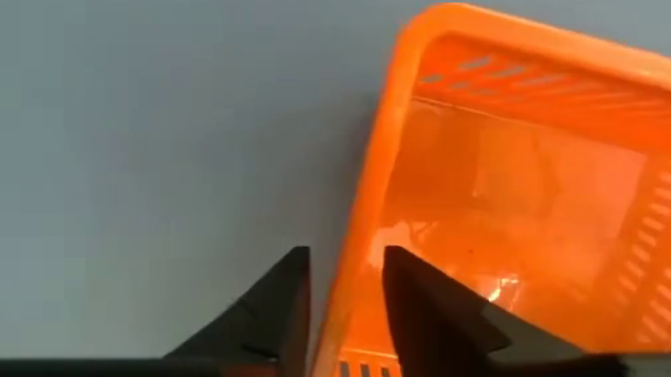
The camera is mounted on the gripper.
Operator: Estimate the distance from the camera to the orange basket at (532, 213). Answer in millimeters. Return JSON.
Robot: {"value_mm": 152}
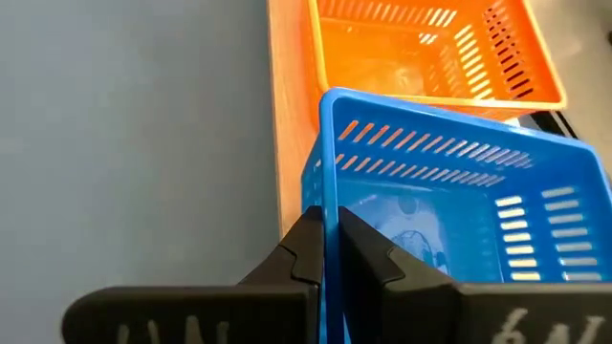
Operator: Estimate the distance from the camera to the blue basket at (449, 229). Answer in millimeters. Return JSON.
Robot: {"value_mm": 178}
